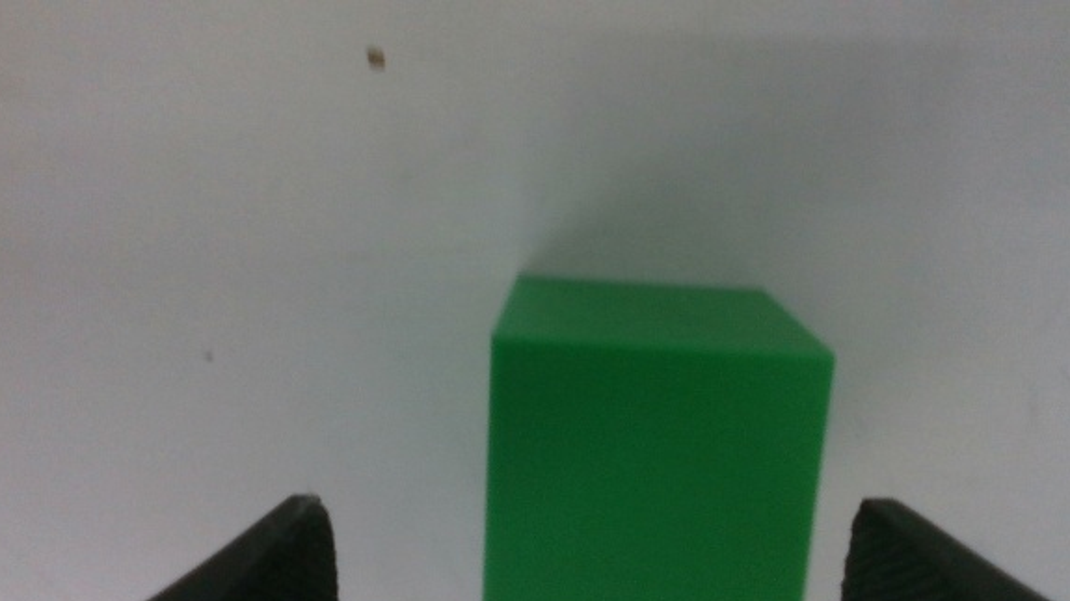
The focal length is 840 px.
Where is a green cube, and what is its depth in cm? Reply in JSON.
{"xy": [657, 464], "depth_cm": 12.2}
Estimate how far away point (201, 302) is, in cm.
17.0
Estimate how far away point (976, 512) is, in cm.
17.6
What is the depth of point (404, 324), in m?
0.170
